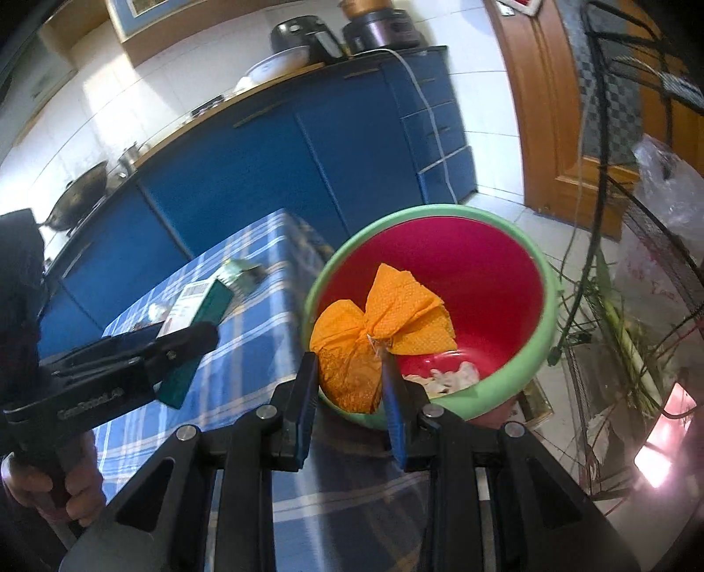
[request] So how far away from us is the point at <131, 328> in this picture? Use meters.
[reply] 0.380 meters.
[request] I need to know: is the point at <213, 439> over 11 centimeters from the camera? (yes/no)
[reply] No.
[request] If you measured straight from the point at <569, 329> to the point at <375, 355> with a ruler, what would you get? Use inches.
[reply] 24.6 inches.
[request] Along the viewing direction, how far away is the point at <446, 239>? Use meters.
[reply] 0.303 meters.
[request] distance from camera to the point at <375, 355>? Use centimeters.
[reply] 11.5 centimeters.
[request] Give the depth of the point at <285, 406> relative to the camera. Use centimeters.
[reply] 8.4 centimeters.
